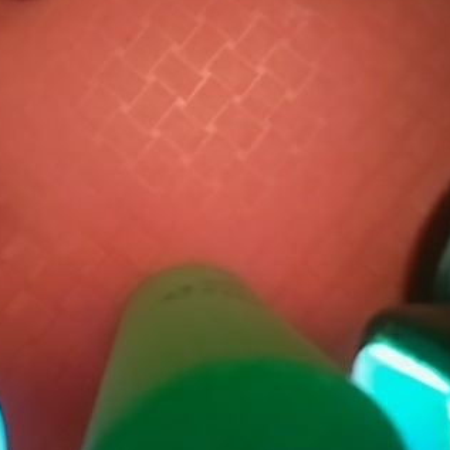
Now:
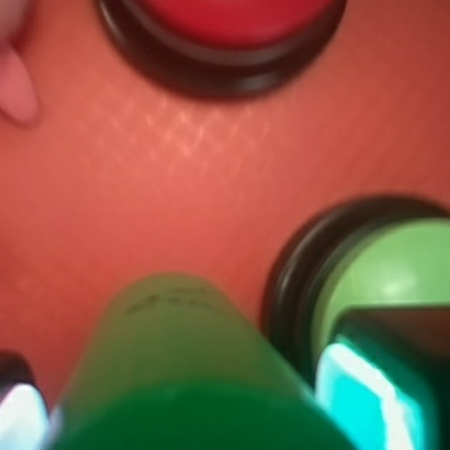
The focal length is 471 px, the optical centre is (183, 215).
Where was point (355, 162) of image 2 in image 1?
out of view
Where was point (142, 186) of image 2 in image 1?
[212, 97]
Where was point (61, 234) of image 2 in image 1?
[77, 172]
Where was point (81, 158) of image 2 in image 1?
[113, 48]
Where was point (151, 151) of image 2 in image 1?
[227, 40]
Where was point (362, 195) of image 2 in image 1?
out of view
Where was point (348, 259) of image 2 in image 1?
out of view
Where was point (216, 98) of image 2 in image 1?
out of view
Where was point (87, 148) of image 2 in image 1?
[123, 32]
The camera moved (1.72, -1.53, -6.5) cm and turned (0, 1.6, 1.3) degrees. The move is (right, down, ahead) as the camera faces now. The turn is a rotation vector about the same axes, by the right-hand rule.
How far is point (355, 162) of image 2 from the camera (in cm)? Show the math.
Match in image 1: out of view, so can't triangulate
Depth by eye ≈ 17.1 cm
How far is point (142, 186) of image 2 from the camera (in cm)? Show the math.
Match in image 1: (212, 97)
Lens distortion: small
Corrected for the turn = (212, 97) rotated by (0, -1.6, -1.3) degrees = (196, 97)
Disparity in y = 97 - 186 = -89 px
Pixels from centre = 97 - 215 = -118 px
Depth = (focal length * move down - pixels from centre * move ahead) / disparity = (471 * (-1.53) - (-118) * (-6.5)) / (-89) = (-720.63 - 767) / (-89) = -1487.63 / (-89) = 16.7 cm
